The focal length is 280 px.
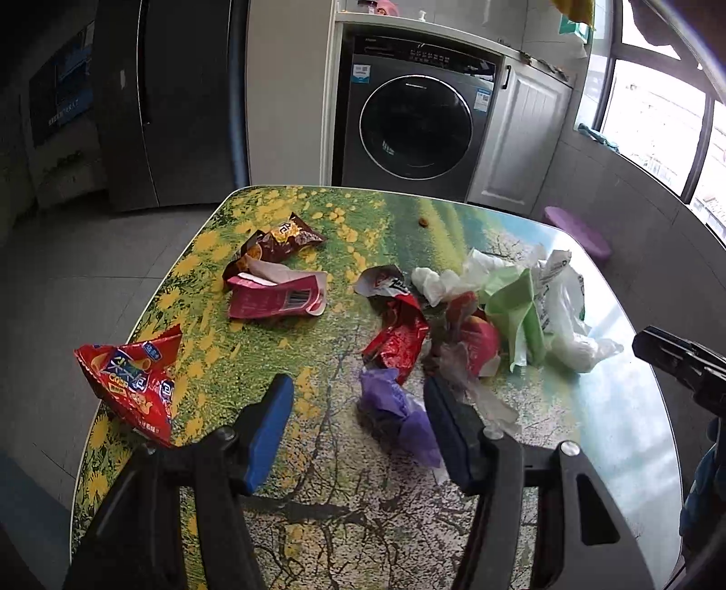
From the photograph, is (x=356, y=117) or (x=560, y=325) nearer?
(x=560, y=325)

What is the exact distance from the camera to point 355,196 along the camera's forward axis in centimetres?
36.7

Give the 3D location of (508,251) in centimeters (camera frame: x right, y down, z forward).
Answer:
(18.9, -6.9, 31.3)

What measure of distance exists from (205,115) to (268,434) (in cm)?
127.2

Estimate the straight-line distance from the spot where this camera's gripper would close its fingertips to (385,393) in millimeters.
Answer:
24

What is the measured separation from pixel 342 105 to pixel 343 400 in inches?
45.53

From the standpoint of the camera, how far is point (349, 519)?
0.121m

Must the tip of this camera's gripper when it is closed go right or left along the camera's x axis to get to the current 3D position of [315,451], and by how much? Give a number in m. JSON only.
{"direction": "left", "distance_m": 0.026}

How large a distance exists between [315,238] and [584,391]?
0.986ft

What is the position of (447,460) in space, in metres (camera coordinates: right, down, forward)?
(0.030, 0.052, 0.081)

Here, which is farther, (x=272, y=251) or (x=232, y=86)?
(x=232, y=86)

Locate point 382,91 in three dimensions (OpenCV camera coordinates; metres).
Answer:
(0.090, -0.836, 0.849)

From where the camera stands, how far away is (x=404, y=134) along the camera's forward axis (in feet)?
3.220

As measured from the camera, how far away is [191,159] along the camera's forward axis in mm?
974

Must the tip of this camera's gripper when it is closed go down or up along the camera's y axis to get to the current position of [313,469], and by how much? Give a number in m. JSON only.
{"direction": "down", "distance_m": 0.060}

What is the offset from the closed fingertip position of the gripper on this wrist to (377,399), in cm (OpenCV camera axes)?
(1.0, 1.6, 1.6)

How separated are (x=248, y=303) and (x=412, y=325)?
12.4 cm

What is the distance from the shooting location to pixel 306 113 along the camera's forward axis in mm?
867

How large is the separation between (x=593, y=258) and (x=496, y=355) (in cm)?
84.4

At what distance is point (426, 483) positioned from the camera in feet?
0.451

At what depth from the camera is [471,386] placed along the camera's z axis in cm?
17.4

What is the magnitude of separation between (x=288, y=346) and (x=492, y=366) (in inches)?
5.78

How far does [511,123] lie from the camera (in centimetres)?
92.0

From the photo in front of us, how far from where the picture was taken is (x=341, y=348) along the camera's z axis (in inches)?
7.91

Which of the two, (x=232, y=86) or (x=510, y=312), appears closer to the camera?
(x=510, y=312)

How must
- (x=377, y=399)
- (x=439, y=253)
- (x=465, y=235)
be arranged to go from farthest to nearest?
(x=465, y=235) > (x=439, y=253) > (x=377, y=399)

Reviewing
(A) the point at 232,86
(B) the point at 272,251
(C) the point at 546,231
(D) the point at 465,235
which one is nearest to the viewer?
(B) the point at 272,251
